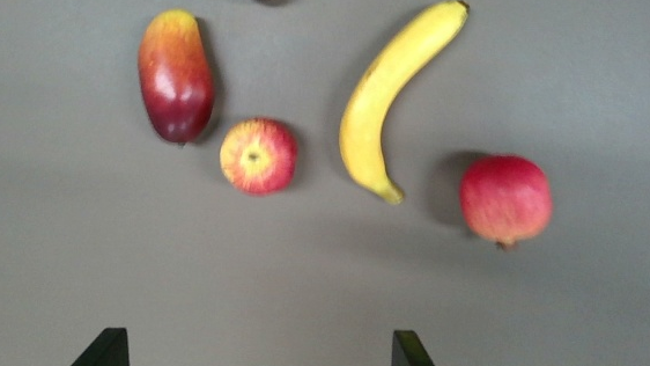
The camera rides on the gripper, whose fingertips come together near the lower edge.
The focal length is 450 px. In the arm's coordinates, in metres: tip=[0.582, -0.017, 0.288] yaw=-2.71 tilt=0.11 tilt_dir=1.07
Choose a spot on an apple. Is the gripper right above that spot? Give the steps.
Apple: pixel (259, 147)
Where the gripper would land: (304, 199)
Error right in the image ≈ -0.035 m
Error up in the image ≈ 0.059 m
Image right, in the arm's axes = (cos(yaw), sin(yaw)) = (cos(-2.71), sin(-2.71)) = (-0.908, -0.418)
Image up, in the arm's axes = (-sin(yaw), cos(yaw)) = (0.418, -0.908)
Move = error right × image right + error up × image up = -0.035 × (-0.908, -0.418) + 0.059 × (0.418, -0.908) = (0.056, -0.039) m
Target = tip + move = (0.582, -0.017) + (0.056, -0.039) = (0.638, -0.056) m
Length of the move = √(0.056² + (-0.039)²) = 0.068 m
Lined up (within 0.02 m)? 0.068 ≥ 0.02, so no
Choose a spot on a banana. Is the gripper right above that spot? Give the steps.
Banana: pixel (431, 29)
Where the gripper would land: (304, 199)
Error right in the image ≈ 0.116 m
Error up in the image ≈ 0.157 m
Image right, in the arm's axes = (cos(yaw), sin(yaw)) = (cos(-2.71), sin(-2.71)) = (-0.908, -0.418)
Image up, in the arm's axes = (-sin(yaw), cos(yaw)) = (0.418, -0.908)
Move = error right × image right + error up × image up = 0.116 × (-0.908, -0.418) + 0.157 × (0.418, -0.908) = (-0.040, -0.191) m
Target = tip + move = (0.582, -0.017) + (-0.040, -0.191) = (0.542, -0.208) m
Length of the move = √((-0.040)² + (-0.191)²) = 0.195 m
Lined up (within 0.02 m)? 0.195 ≥ 0.02, so no
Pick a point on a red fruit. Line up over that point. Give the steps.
Red fruit: pixel (504, 188)
Where the gripper would land: (304, 199)
Error right in the image ≈ 0.173 m
Error up in the image ≈ 0.022 m
Image right, in the arm's axes = (cos(yaw), sin(yaw)) = (cos(-2.71), sin(-2.71)) = (-0.908, -0.418)
Image up, in the arm's axes = (-sin(yaw), cos(yaw)) = (0.418, -0.908)
Move = error right × image right + error up × image up = 0.173 × (-0.908, -0.418) + 0.022 × (0.418, -0.908) = (-0.148, -0.092) m
Target = tip + move = (0.582, -0.017) + (-0.148, -0.092) = (0.434, -0.109) m
Length of the move = √((-0.148)² + (-0.092)²) = 0.174 m
Lined up before the move (within 0.02 m)? 0.174 ≥ 0.02, so no
